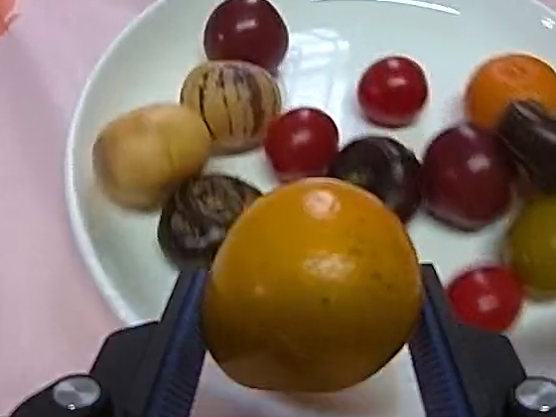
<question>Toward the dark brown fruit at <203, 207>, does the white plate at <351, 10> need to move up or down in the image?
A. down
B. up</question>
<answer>A.</answer>
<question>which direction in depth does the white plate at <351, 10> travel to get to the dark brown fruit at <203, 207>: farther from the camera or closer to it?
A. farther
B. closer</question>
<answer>B.</answer>
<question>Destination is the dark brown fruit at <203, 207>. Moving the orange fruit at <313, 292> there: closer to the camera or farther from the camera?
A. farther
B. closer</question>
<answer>A.</answer>
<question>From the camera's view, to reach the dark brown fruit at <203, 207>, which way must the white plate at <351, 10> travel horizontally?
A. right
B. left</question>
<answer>B.</answer>
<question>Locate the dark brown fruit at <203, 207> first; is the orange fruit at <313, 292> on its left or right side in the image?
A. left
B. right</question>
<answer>B.</answer>
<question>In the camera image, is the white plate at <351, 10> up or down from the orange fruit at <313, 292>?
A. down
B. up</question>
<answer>B.</answer>
